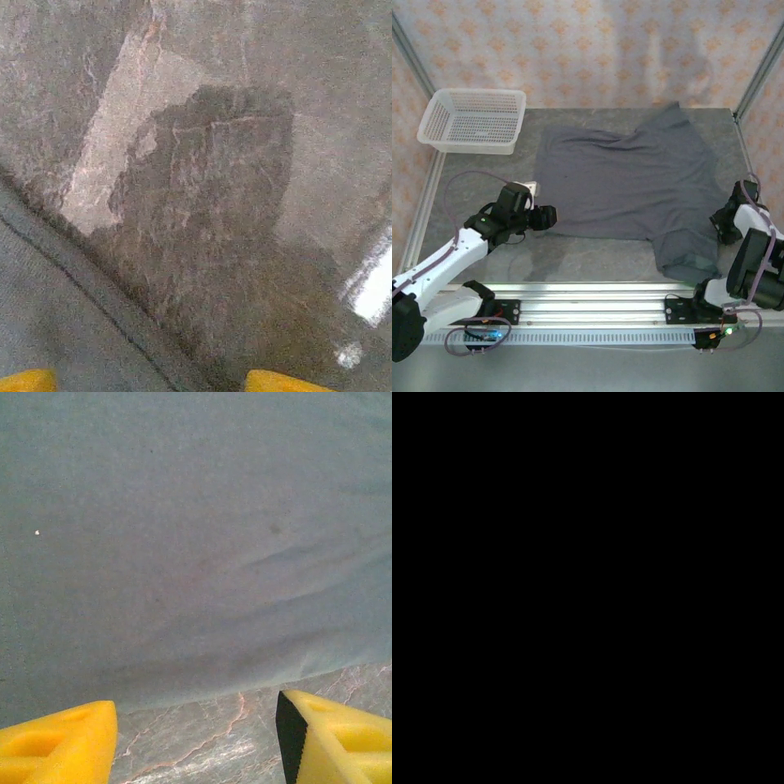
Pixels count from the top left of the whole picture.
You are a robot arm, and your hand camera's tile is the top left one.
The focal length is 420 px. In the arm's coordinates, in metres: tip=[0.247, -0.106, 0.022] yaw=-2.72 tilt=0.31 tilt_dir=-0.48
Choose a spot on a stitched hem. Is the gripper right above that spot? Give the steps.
Stitched hem: at (24, 222)
Where the gripper would land: (155, 378)
Offset right in the image ≈ -0.031 m
Offset up in the image ≈ 0.037 m
Image right, in the arm's axes = (cos(yaw), sin(yaw)) = (cos(-2.72), sin(-2.72)) = (-0.912, -0.409)
Image up, in the arm's axes = (-sin(yaw), cos(yaw)) = (0.409, -0.912)
Move = offset right × image right + offset up × image up = -0.031 × (-0.912, -0.409) + 0.037 × (0.409, -0.912) = (0.043, -0.021) m
Goal = tip + move = (0.247, -0.106) + (0.043, -0.021) = (0.290, -0.127) m
Distance to move = √(0.043² + (-0.021)²) = 0.048 m
Lined up (within 0.02 m)? 0.048 ≥ 0.02, so no
